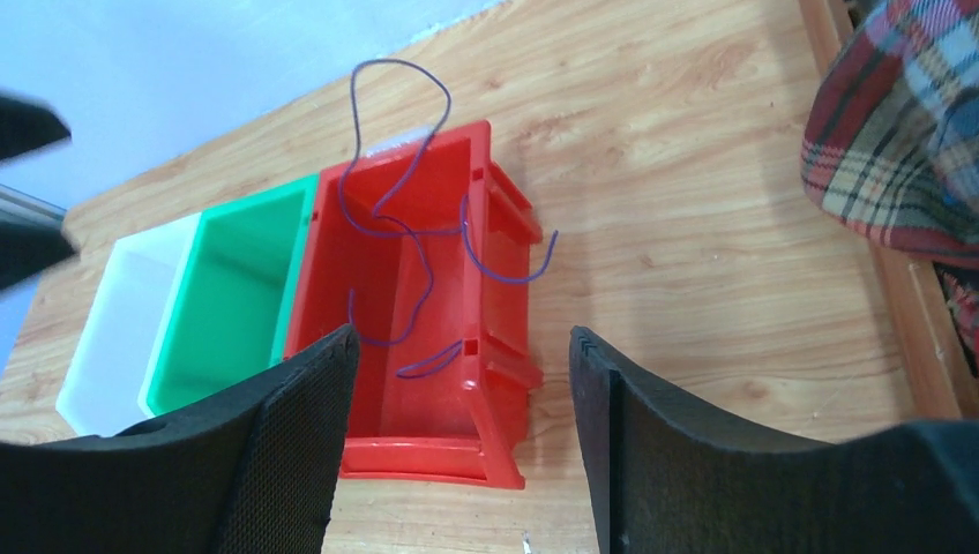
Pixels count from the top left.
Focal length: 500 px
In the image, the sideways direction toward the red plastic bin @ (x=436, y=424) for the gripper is left.
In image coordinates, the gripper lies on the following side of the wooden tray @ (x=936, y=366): left.
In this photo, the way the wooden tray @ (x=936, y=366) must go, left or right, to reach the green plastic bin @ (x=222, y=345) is left.
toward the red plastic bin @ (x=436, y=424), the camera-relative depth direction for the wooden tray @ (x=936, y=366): farther
